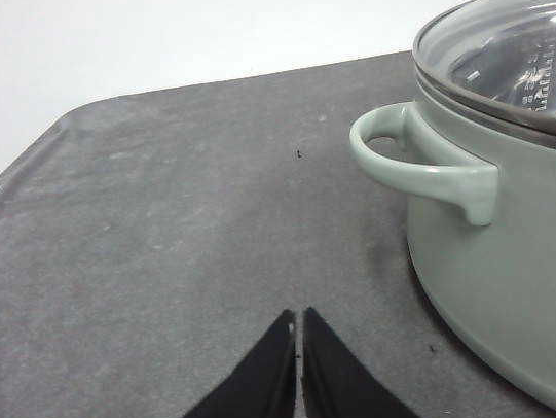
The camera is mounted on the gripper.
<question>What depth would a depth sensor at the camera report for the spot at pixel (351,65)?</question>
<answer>27.7 inches.</answer>
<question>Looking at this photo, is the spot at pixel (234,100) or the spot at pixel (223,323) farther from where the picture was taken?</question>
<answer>The spot at pixel (234,100).</answer>
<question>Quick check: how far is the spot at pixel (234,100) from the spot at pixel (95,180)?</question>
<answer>9.3 inches.</answer>
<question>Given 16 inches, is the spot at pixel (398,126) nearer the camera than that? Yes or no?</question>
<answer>Yes.</answer>
